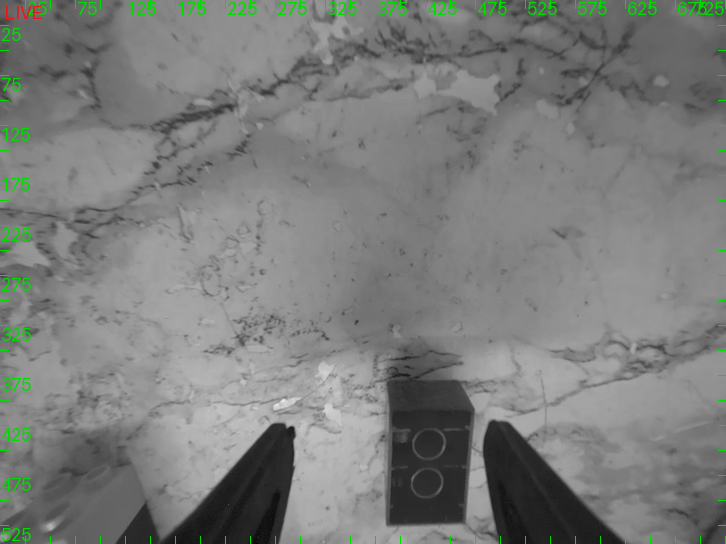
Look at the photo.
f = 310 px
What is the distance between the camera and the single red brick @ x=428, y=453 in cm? 11.6
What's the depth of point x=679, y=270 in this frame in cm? 12.5
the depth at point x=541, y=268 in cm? 12.5
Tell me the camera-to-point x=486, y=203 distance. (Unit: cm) 12.1
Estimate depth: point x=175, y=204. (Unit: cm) 12.2
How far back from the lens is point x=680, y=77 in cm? 11.2
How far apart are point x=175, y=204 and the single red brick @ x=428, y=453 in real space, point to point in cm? 13.2
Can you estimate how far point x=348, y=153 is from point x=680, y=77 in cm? 13.4
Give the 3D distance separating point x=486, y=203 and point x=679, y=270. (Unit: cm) 9.3
